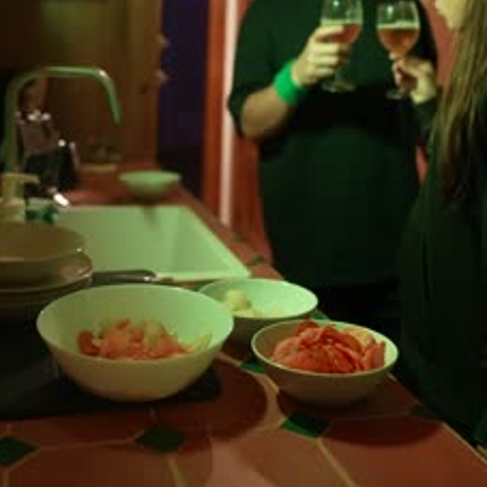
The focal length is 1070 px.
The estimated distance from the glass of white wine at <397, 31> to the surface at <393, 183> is 31 cm.
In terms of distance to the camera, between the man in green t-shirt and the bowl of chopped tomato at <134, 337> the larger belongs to the man in green t-shirt.
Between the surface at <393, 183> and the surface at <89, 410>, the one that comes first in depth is the surface at <89, 410>.
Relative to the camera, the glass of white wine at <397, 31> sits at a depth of 197 cm.
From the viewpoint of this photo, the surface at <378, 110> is 208 cm away.
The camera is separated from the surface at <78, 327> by 145 cm.
